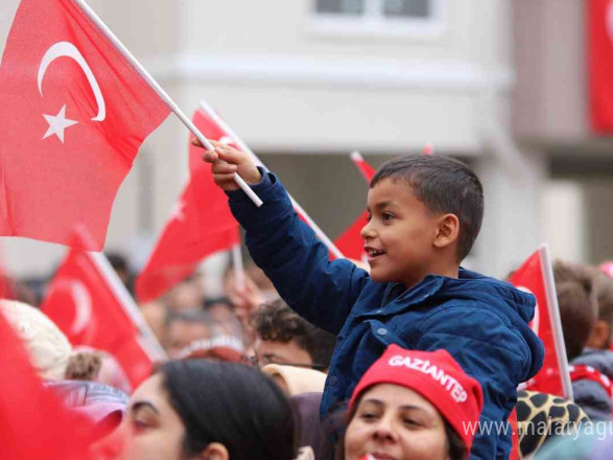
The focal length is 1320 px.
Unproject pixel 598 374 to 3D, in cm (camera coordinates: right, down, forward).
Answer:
(104, 51, 472)

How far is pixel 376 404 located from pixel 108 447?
1.92ft

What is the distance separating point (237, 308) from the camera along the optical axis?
21.9 feet

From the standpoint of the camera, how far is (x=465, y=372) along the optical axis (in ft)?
9.72

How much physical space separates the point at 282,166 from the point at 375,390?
17672mm

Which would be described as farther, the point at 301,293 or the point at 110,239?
the point at 110,239

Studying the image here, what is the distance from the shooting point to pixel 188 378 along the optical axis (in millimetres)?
2732

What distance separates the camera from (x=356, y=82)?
18.2m

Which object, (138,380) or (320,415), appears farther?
(138,380)

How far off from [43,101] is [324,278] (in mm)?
1058

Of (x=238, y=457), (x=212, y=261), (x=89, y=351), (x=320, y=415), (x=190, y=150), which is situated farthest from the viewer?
(x=212, y=261)

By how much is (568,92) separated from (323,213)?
15.3 ft

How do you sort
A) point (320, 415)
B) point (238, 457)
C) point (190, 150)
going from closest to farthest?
point (238, 457), point (320, 415), point (190, 150)

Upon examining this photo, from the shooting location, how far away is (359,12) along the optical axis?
60.4 feet

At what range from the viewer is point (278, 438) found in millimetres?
2726

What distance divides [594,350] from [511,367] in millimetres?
2136

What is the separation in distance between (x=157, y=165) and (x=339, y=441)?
15458 millimetres

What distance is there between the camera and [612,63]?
18.3 meters

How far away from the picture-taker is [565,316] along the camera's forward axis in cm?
494

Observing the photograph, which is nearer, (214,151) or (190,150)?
(214,151)

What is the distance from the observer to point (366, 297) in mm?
3439

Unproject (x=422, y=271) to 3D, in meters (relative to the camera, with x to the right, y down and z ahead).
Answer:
(0.29, 0.10, 3.27)

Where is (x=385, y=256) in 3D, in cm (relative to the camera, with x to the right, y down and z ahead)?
(19, 6, 323)
